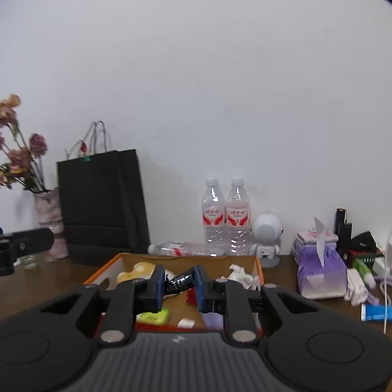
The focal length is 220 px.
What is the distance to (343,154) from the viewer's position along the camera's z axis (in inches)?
20.83

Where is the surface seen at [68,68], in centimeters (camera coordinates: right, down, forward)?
(-45.7, -49.1, 64.1)

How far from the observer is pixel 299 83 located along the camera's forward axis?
0.52 m

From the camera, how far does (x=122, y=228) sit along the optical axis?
56.8 cm

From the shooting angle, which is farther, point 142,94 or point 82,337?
point 142,94

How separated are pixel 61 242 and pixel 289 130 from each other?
79.4cm

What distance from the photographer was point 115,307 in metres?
0.07

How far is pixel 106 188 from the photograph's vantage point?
1.845ft

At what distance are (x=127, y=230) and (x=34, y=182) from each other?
0.39m

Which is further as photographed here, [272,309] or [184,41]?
[184,41]

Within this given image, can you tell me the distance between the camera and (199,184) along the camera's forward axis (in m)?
0.63

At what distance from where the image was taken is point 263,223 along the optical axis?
1.797 feet

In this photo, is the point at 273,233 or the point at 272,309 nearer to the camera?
the point at 272,309

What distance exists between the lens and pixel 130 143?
2.131ft

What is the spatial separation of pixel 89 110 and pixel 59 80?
0.736 ft

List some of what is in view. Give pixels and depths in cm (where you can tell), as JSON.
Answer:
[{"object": "blue tube", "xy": [390, 312]}, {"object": "orange-rimmed box", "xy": [256, 266], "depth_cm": 43.3}, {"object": "black tube", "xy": [179, 283], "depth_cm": 12.6}]

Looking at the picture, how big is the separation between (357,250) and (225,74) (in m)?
0.60

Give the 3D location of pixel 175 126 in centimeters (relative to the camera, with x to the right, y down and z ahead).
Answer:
(-5.6, -19.7, 61.3)
